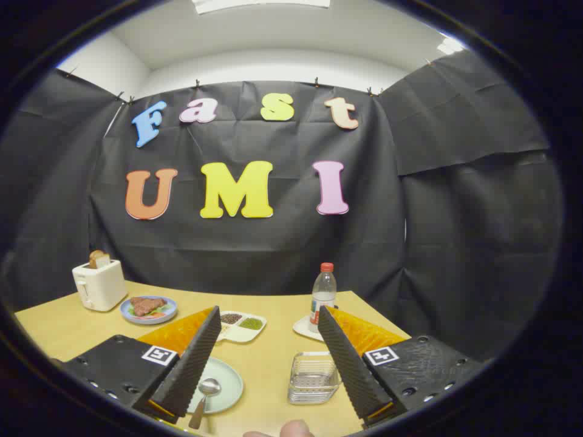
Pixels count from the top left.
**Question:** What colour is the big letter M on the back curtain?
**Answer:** The letter M is yellow.

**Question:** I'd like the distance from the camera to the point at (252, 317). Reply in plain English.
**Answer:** 509 millimeters, roughly.

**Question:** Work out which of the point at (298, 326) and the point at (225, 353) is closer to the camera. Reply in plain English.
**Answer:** The point at (225, 353) is nearer.

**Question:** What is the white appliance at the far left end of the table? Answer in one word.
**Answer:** Toaster

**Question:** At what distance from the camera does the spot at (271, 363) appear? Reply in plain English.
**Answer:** 296 millimeters or so.

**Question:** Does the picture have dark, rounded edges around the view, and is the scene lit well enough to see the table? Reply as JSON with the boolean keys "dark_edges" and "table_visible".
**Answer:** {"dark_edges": true, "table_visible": true}

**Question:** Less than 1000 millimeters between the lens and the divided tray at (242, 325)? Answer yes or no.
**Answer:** Yes

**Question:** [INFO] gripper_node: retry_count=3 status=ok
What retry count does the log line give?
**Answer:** The log line gives a retry count of 3.

